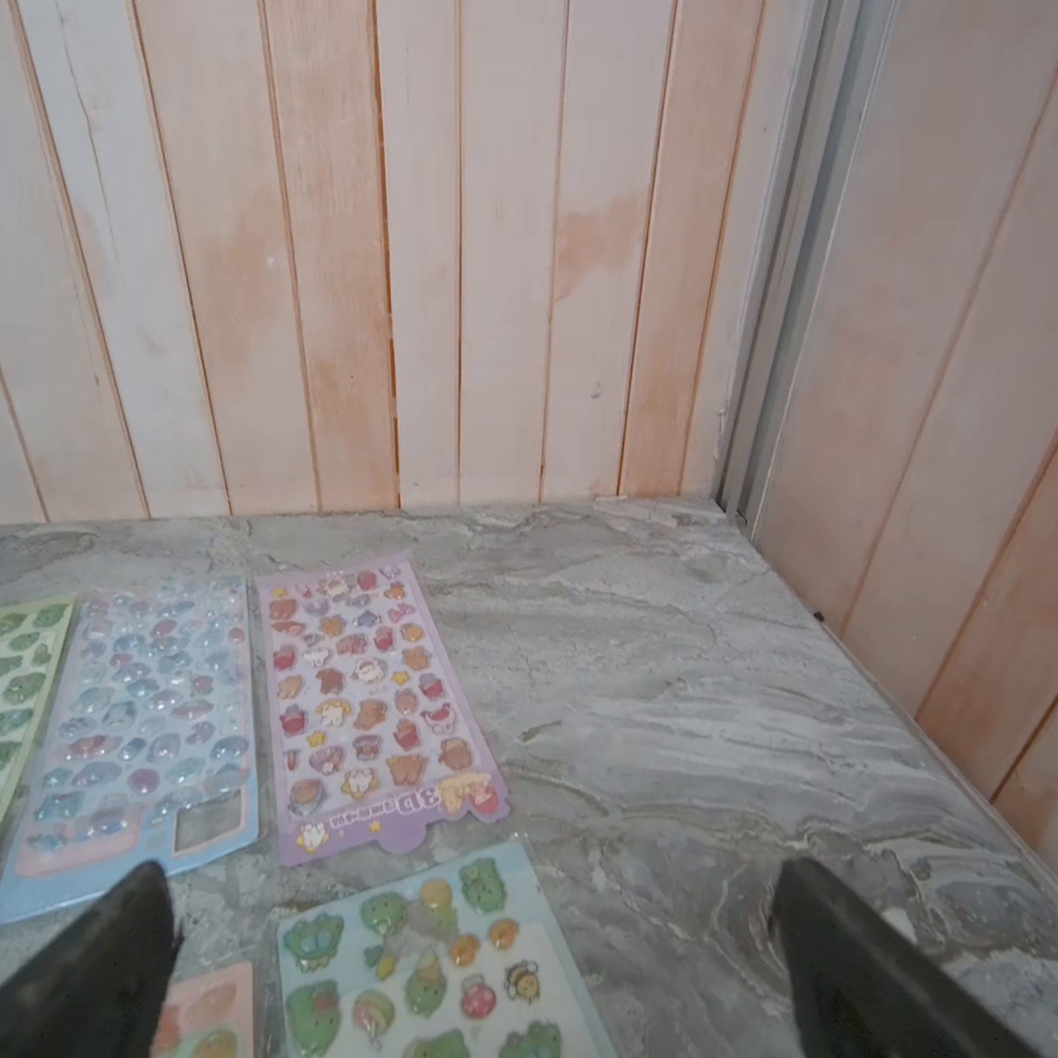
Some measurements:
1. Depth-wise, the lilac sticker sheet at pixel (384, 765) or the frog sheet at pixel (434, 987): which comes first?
the frog sheet
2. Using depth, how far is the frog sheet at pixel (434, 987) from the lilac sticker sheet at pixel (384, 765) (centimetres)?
9.4 cm
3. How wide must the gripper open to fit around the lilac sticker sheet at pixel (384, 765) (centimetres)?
9.7 cm
